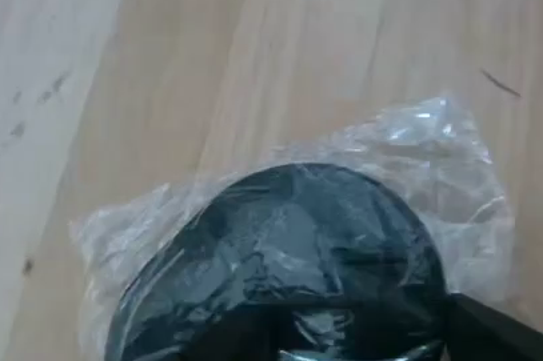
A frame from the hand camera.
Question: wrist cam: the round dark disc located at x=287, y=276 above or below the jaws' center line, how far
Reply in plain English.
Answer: Just 0.4 in up.

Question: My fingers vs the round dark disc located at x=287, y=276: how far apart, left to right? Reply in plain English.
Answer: Should be 0.7 in left.

